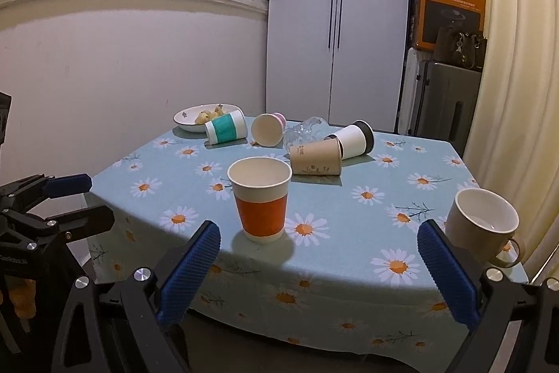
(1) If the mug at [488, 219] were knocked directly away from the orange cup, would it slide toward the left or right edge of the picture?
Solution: right
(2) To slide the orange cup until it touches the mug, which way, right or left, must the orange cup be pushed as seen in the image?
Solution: right
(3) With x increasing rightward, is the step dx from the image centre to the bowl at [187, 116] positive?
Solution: no
